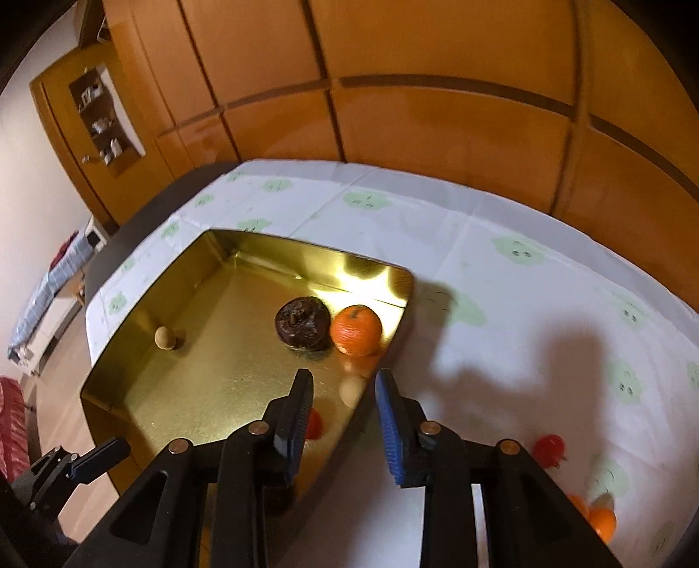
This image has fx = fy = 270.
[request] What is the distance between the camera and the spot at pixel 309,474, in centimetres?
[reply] 16.7
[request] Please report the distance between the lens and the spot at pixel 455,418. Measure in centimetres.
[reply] 17.2
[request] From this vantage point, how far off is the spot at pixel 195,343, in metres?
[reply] 0.259
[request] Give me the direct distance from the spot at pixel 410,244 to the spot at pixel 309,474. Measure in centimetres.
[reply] 24.1
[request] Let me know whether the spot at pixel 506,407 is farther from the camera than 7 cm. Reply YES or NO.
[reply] YES
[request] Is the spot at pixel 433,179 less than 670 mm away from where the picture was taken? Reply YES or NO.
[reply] YES
